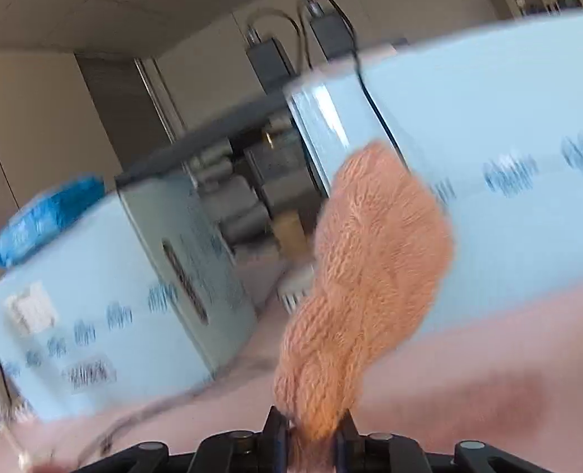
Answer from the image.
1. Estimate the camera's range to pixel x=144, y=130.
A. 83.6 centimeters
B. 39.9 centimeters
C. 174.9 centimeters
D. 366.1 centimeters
D.
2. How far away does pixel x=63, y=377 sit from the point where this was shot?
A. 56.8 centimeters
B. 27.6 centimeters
A.
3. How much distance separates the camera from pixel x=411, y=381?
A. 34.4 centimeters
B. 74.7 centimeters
A.
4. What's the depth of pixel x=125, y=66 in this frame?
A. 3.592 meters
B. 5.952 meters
A.
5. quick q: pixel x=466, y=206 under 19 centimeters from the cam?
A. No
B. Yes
A.
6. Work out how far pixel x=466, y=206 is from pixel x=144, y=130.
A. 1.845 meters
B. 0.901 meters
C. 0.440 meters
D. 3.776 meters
D.
